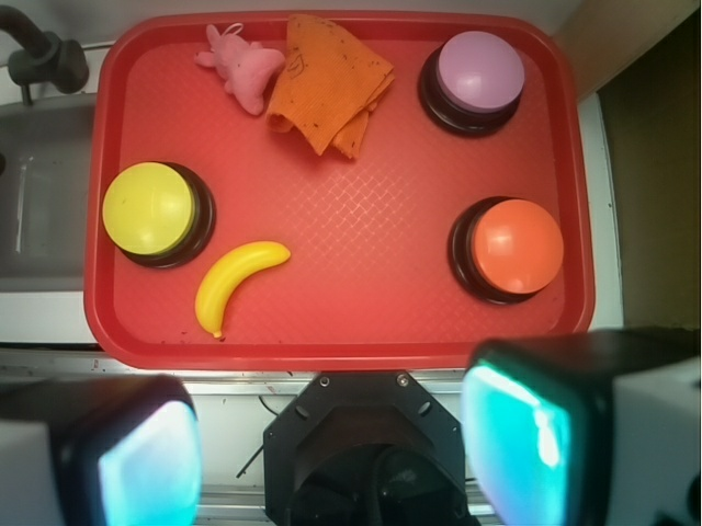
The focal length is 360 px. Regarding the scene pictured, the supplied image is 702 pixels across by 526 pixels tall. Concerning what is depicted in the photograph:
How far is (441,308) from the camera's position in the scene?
29.8 centimetres

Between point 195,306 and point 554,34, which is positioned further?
point 554,34

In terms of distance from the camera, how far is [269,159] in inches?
12.06

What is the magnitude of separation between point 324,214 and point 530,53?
0.247 m

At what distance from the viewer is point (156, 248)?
0.868 feet

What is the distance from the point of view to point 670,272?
26.4 centimetres

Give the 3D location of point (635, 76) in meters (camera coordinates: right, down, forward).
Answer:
(0.265, -0.168, 0.285)

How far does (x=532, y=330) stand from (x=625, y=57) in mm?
230

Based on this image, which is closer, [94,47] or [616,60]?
[616,60]

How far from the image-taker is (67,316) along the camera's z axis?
0.296m

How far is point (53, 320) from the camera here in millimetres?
296

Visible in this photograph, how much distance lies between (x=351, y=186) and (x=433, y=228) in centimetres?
7.8

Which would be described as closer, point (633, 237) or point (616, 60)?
point (616, 60)

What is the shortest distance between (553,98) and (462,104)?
0.343 feet

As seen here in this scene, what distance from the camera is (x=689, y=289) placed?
0.248 meters

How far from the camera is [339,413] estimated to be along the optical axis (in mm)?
257

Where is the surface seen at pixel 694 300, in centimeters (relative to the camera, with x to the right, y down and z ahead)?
(27.0, 2.4, 24.2)

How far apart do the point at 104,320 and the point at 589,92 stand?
17.94 inches

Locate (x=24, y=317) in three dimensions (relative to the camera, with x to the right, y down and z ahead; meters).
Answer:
(-0.270, 0.043, 0.296)

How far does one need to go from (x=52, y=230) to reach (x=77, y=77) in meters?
0.140

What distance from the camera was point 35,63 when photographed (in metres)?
0.274
